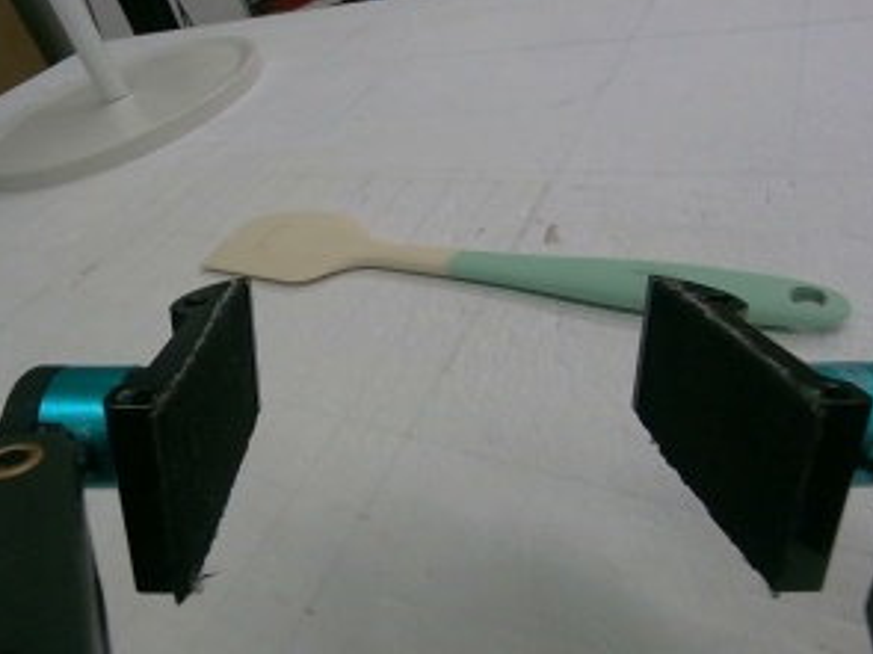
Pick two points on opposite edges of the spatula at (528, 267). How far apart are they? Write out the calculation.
Actual span: about 20.9 cm
Endpoints: (225, 240), (844, 297)
Apparent span = sqrt((844 - 225)^2 + (297 - 240)^2) = 622 px
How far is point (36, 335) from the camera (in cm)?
25.2
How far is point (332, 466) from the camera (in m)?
0.163
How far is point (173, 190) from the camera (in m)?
0.326
